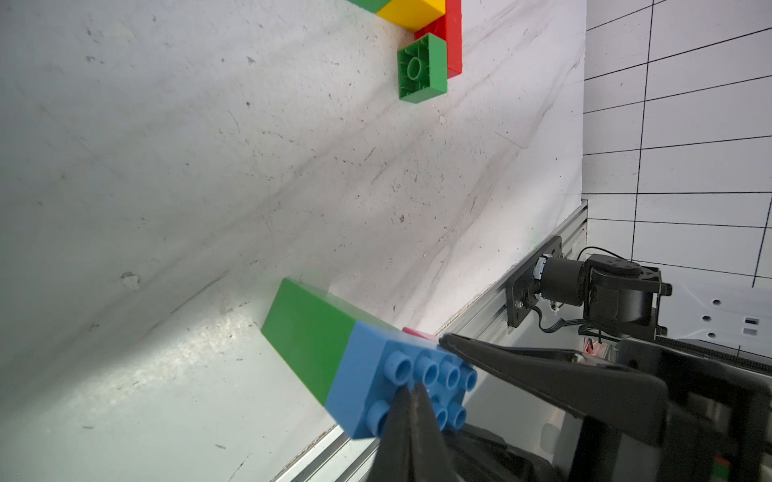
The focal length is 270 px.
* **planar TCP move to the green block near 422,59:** Right: 0.02 metres / up: 0.11 metres.
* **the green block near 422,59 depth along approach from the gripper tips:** 0.16 metres.
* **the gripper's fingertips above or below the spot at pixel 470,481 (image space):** Above.
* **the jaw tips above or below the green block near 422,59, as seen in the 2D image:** Below.
